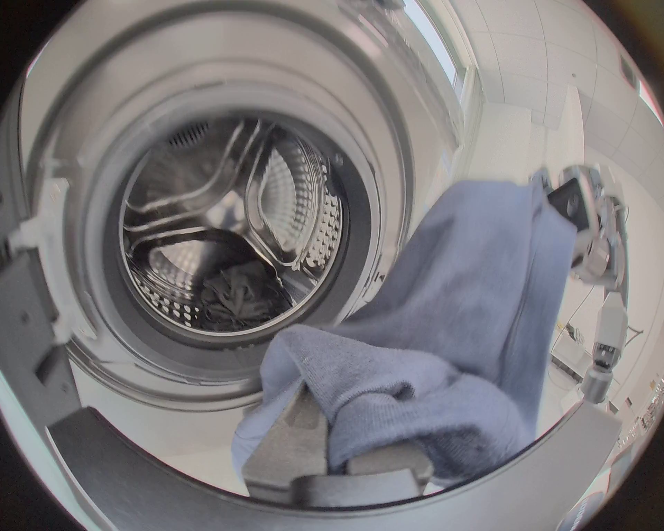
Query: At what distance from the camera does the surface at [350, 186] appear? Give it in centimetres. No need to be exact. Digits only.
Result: 20
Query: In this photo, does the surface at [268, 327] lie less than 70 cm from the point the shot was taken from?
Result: Yes
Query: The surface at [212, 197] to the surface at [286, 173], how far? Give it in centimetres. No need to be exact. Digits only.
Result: 19
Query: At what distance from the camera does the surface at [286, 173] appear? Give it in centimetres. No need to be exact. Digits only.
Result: 42
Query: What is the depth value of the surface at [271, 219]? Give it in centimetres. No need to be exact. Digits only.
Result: 44
